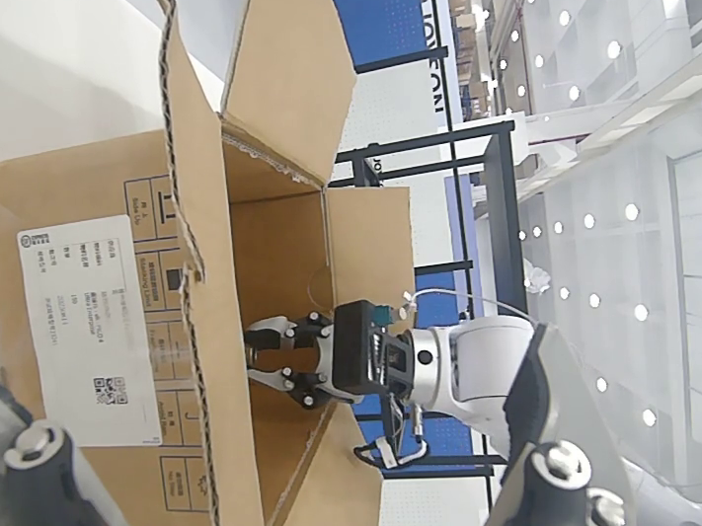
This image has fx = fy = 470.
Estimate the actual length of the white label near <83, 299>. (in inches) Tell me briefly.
It measures roughly 5.1 inches.
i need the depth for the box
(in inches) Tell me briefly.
It's roughly 10.0 inches from the lens.
